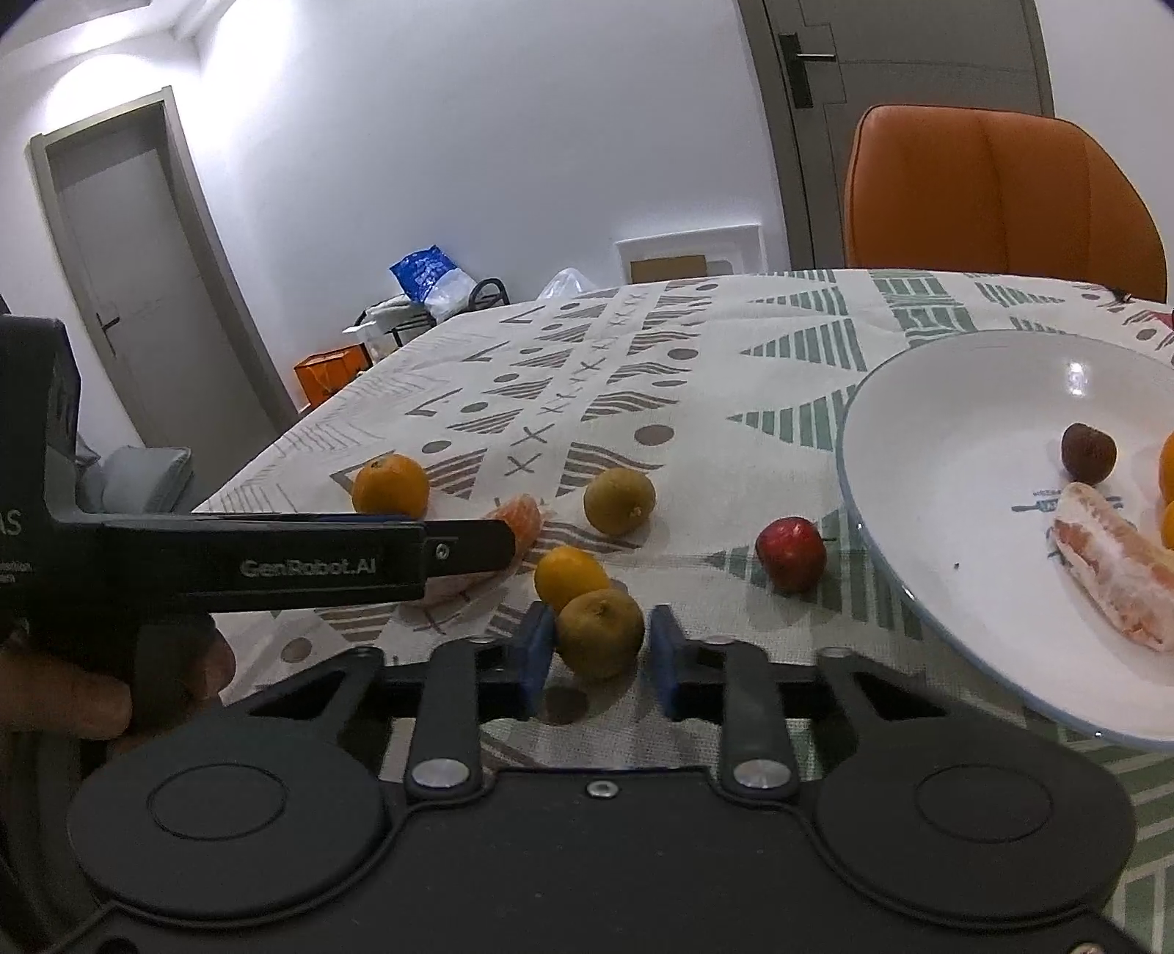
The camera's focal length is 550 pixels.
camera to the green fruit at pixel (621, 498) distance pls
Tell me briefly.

About 8.1 in from the camera.

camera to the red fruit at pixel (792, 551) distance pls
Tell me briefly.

About 6.3 in from the camera.

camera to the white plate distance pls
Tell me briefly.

About 7.3 in from the camera.

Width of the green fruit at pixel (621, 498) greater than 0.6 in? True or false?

true

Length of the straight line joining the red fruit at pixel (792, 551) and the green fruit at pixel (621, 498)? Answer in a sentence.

I get 2.7 in.

